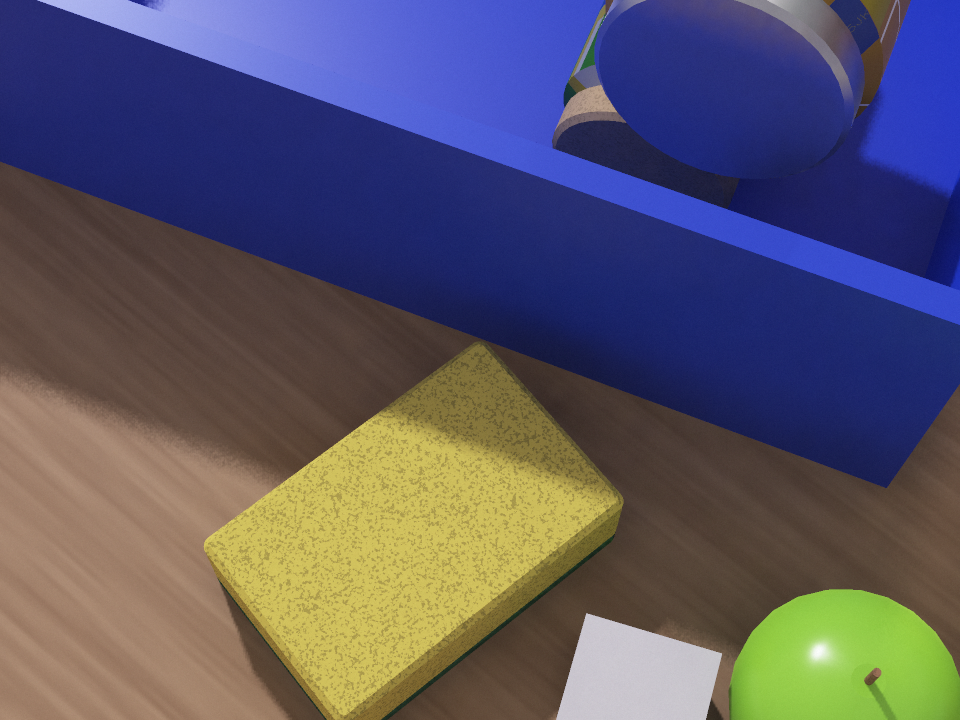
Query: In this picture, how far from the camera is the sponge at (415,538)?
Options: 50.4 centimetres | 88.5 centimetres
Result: 50.4 centimetres
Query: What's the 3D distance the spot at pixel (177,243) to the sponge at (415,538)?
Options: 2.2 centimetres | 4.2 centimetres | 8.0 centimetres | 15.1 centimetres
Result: 15.1 centimetres
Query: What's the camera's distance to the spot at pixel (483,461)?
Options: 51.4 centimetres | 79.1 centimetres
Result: 51.4 centimetres
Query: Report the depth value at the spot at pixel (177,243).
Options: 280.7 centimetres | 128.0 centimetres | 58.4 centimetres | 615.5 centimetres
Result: 58.4 centimetres
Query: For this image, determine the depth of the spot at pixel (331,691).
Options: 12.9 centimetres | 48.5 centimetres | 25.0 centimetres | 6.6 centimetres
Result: 48.5 centimetres
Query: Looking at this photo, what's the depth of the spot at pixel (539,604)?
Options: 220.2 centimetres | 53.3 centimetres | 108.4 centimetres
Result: 53.3 centimetres
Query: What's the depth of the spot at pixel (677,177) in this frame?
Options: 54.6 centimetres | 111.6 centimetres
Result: 54.6 centimetres
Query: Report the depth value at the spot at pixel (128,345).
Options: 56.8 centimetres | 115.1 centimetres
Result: 56.8 centimetres
